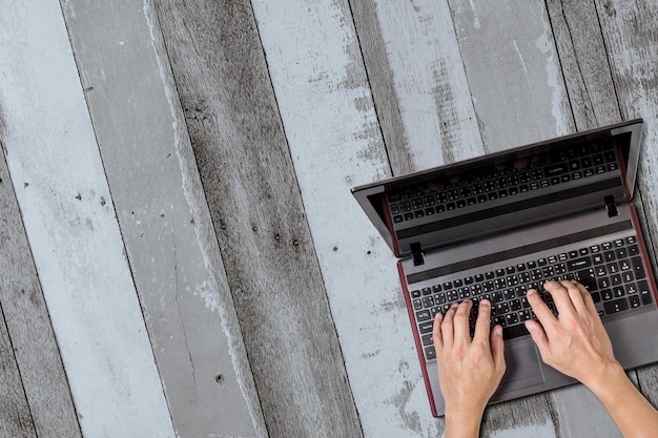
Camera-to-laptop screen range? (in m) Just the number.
1.45
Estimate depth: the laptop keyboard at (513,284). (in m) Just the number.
1.49
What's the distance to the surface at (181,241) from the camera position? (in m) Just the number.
1.56
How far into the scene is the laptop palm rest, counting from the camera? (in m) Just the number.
1.51
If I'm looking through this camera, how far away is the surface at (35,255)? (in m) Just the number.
1.58
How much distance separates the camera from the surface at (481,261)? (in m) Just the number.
1.49
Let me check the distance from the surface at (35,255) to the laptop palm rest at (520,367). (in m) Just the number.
0.76
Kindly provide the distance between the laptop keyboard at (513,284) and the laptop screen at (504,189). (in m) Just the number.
0.14
